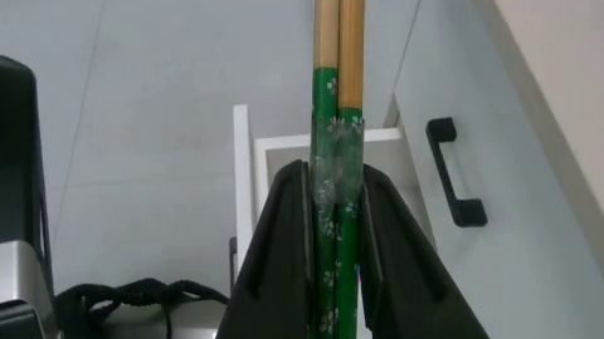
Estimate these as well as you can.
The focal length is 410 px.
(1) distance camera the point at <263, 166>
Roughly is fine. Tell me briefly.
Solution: The depth of the point at <263, 166> is 534 mm.
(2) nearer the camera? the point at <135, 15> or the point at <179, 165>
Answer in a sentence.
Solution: In the depth comparison of the point at <135, 15> and the point at <179, 165>, the closer one is the point at <179, 165>.
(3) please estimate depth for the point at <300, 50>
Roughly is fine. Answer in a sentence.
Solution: The z-distance from the camera to the point at <300, 50> is 1327 mm.
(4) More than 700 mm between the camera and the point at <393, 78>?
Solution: no
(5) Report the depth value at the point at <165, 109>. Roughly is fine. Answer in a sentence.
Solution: By my estimate, the point at <165, 109> is 1245 mm from the camera.
